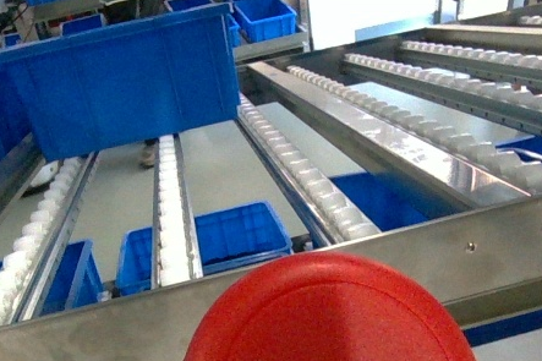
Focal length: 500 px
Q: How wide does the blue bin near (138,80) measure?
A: approx. 17.2 cm
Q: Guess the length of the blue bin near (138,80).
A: approx. 31.9 cm
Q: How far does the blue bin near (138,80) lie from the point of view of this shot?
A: approx. 74.5 cm
